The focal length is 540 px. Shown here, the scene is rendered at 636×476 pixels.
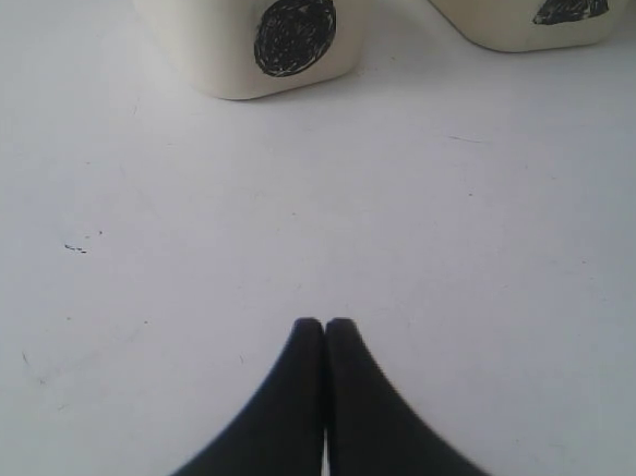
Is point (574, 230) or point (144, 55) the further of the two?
point (144, 55)

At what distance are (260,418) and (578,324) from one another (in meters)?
0.251

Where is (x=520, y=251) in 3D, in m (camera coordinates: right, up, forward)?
(0.119, -0.008, 0.318)

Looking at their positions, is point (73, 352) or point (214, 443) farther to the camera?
point (73, 352)

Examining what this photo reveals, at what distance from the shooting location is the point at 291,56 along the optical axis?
1.279 ft

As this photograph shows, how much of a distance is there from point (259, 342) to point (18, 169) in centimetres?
20.7

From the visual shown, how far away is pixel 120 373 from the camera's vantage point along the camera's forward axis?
0.824ft

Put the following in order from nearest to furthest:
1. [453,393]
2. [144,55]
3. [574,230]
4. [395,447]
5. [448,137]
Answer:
[395,447] < [453,393] < [574,230] < [448,137] < [144,55]

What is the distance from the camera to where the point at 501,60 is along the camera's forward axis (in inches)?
19.08

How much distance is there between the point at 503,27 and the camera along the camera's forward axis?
1.533 ft

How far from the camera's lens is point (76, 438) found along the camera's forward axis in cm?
23.0

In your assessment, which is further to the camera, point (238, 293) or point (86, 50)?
point (86, 50)

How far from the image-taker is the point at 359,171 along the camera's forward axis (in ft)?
1.188

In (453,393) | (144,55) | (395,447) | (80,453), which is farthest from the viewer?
(144,55)

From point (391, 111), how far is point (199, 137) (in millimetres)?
149

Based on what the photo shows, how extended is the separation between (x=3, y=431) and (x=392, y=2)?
51.3 centimetres

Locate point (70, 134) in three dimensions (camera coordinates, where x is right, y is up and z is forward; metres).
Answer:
(-0.173, 0.073, 0.376)

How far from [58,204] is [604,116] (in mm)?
405

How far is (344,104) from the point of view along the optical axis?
1.381ft

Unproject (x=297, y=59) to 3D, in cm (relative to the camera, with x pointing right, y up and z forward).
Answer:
(-1.5, 13.3, 39.4)

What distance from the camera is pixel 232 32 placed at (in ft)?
1.171

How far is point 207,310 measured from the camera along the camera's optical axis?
27.7cm

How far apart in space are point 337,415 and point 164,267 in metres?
0.231
